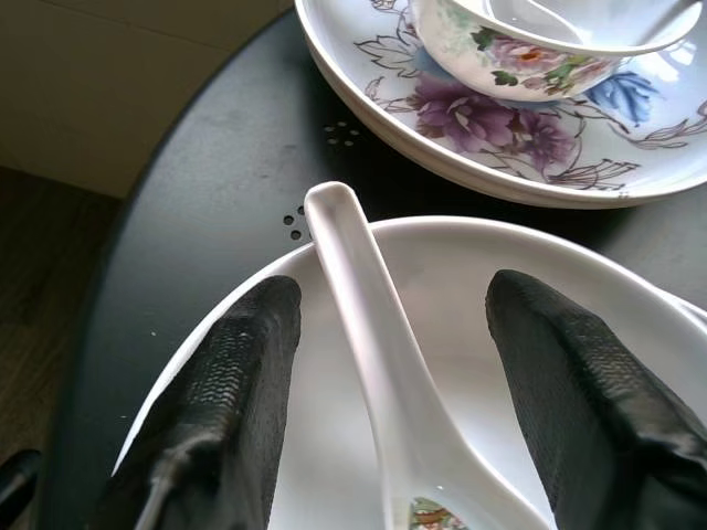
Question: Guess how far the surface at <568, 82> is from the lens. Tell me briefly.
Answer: Roughly 18 centimeters from the viewpoint.

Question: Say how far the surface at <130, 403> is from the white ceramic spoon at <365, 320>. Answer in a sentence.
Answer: They're about 8 centimeters apart.

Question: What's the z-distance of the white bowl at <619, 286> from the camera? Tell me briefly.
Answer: Maybe 14 centimeters.

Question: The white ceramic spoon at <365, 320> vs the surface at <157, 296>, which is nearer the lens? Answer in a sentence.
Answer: The closer one is the white ceramic spoon at <365, 320>.

